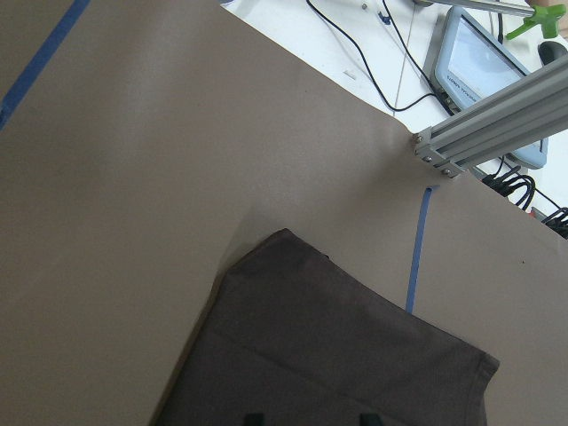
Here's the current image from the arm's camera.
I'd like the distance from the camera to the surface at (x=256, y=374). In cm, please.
33.5 cm
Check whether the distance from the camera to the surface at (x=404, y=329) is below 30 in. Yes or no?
Yes
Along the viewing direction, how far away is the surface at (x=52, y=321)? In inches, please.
11.0 in
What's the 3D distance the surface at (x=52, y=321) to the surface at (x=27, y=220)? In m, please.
0.072 m
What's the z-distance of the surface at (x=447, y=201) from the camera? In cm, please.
50.7 cm
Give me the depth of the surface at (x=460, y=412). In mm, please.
431 mm
